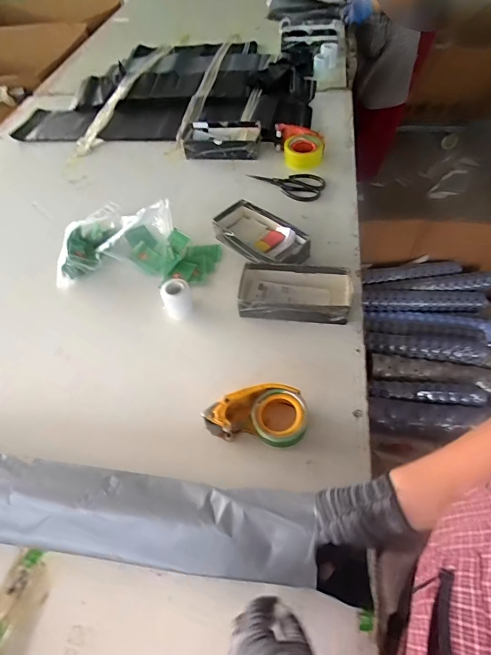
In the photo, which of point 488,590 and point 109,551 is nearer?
point 488,590

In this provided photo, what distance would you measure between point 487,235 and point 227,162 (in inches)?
35.15

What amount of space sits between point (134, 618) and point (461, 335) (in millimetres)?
1116

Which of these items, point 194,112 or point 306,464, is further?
point 194,112

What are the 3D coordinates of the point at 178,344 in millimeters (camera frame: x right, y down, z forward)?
(-135, 34, 767)

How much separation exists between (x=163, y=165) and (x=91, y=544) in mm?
1073

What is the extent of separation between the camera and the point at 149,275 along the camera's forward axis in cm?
86.1

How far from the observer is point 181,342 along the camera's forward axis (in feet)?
2.526

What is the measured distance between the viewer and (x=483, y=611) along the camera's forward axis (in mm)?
245

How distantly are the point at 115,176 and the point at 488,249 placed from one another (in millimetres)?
1283

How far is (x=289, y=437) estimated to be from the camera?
568 mm

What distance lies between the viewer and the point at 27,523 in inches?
19.94

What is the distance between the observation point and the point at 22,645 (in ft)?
1.562

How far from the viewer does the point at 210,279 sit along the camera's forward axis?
84.9cm

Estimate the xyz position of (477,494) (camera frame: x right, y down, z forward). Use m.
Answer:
(0.181, 0.130, 0.295)

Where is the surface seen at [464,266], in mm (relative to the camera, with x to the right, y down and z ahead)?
(827, -230, 1430)

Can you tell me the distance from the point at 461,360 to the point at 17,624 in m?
1.180

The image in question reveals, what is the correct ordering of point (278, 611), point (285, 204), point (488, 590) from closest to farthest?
point (488, 590) → point (278, 611) → point (285, 204)

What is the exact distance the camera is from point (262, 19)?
2.104 meters

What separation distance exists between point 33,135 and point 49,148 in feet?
0.414

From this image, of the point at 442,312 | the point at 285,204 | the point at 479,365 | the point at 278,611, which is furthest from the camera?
the point at 442,312

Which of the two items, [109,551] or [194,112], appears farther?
[194,112]

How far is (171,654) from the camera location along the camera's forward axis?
46.4 cm
